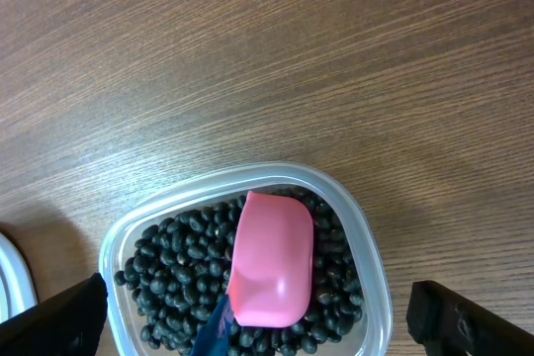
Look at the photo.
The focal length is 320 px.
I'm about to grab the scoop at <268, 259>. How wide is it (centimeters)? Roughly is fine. Close to 4 cm.
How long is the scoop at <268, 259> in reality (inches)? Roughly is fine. Somewhere around 3 in.
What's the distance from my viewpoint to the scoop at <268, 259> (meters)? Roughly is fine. Close to 0.16 m.
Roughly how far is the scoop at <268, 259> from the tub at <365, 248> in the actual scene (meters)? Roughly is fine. approx 0.05 m
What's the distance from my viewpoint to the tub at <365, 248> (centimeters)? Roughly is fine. It's about 15 cm away.
